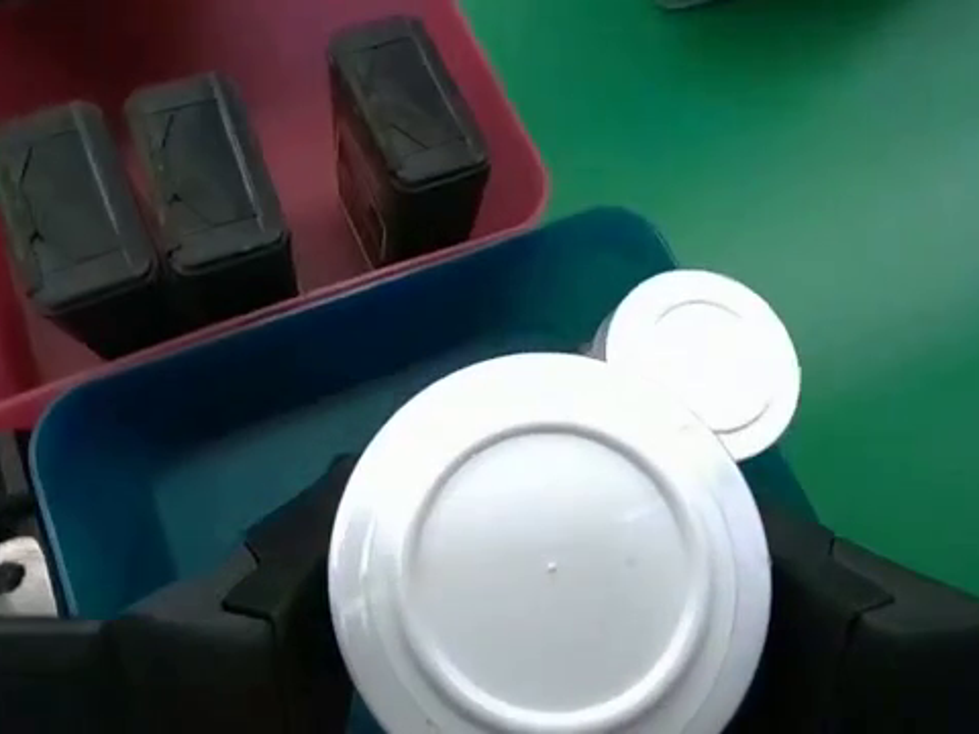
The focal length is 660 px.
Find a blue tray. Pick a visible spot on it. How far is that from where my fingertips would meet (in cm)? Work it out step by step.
Where the fingertips would meet: at (510, 489), depth ≈ 11.0 cm
Blue tray: at (178, 447), depth ≈ 23.1 cm
Forward = object depth - fingertip depth = 23.1 - 11.0 = 12.1 cm
Right of the fingertips ≈ -10.5 cm
Down from the fingertips ≈ 0.7 cm
Distance = √(forward² + right² + down²) = √(12.1² + (-10.5)² + 0.7²) = 16.0 cm
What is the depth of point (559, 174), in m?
0.28
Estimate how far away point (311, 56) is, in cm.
25.7
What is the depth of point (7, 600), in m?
0.20
